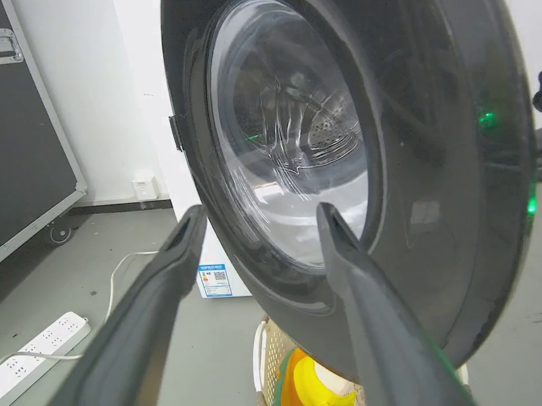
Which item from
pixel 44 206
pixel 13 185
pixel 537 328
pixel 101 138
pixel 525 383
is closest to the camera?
pixel 525 383

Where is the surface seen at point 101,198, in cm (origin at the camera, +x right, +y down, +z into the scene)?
(-77.5, -1.9, 124.4)

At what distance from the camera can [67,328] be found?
0.70 metres

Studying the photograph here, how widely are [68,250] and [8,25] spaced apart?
0.80 meters

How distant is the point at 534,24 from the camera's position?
816 millimetres

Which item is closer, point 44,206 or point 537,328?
point 537,328

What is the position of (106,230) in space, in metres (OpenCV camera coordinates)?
(-0.699, 0.117, 1.157)

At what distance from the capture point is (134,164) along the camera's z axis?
1144 millimetres

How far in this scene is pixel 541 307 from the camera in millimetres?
616

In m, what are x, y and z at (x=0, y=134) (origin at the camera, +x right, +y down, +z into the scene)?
(-0.836, -0.211, 0.806)

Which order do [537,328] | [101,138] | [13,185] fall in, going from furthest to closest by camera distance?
[101,138] > [13,185] > [537,328]

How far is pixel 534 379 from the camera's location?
0.50 meters

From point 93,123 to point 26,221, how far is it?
0.43m

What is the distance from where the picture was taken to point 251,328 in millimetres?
661

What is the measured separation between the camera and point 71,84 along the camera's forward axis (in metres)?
0.98

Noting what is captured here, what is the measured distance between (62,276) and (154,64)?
0.86m

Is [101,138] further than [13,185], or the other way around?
[101,138]

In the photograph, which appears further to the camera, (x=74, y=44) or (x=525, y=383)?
(x=74, y=44)

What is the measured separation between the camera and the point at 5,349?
690 millimetres

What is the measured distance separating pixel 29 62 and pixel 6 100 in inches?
6.93

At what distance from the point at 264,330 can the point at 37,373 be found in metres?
0.57

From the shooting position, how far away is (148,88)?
0.46m

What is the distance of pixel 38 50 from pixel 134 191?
0.61 m
